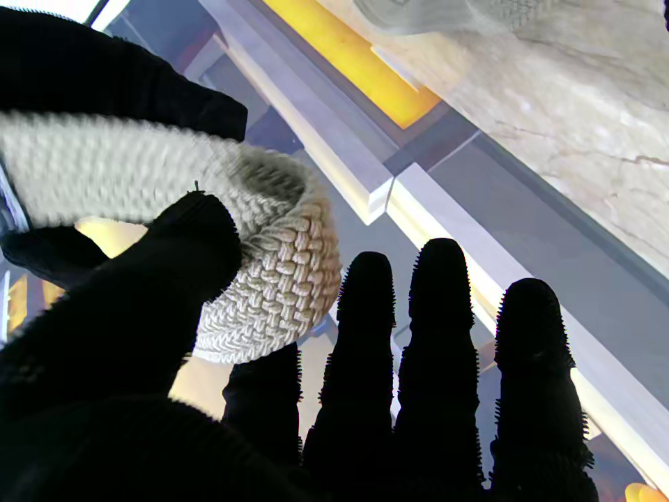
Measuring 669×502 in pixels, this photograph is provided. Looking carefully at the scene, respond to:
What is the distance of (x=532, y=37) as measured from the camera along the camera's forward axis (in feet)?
0.84

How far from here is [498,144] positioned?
45.8 centimetres

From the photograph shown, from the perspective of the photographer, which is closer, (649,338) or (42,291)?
(649,338)

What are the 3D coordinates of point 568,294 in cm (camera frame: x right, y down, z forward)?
(23.3, 4.3, 37.0)

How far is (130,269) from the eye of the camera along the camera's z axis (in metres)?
0.07

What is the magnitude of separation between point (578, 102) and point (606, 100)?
1.10 inches

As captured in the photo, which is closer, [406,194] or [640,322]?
[640,322]

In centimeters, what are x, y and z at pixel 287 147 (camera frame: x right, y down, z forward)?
(-7.0, -15.5, 58.3)

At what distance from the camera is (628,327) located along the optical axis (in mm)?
341

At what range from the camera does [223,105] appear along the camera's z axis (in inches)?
7.01

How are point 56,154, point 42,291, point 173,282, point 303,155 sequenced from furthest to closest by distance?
point 42,291
point 303,155
point 56,154
point 173,282

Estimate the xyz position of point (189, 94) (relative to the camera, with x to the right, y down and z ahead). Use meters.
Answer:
(-0.066, -0.071, 0.178)

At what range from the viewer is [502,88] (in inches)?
13.53

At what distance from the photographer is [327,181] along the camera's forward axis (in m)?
0.53

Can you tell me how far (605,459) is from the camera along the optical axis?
30.9 centimetres

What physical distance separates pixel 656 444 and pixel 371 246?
1.068 ft

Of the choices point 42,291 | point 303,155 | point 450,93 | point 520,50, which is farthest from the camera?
point 42,291

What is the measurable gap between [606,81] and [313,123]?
0.41 m

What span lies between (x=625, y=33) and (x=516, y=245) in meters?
0.25

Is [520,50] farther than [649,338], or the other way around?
[649,338]

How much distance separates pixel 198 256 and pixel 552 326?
9.5 cm

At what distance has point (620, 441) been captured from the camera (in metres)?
0.31

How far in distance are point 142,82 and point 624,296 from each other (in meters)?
0.42
